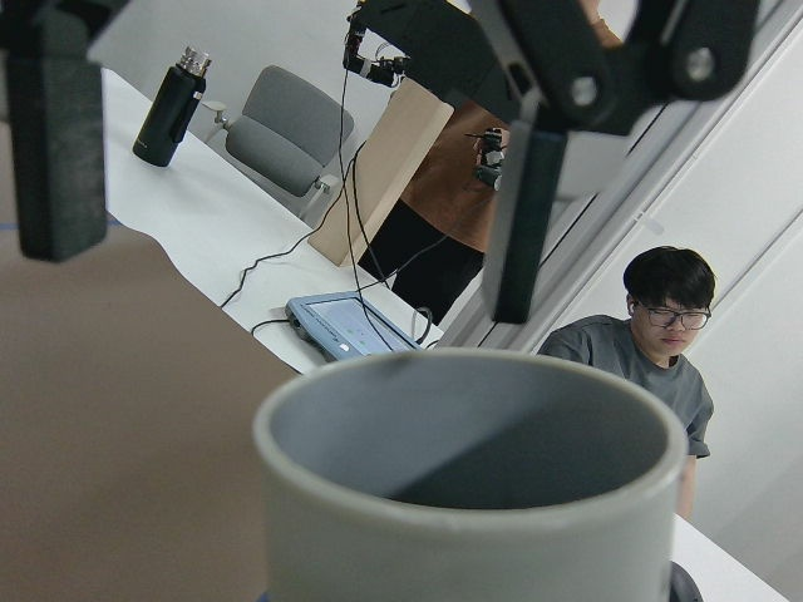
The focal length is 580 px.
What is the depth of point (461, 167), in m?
1.51
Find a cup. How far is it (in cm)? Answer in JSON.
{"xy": [461, 475], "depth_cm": 15.7}
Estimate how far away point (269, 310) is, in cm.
90.5
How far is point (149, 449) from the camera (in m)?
0.41
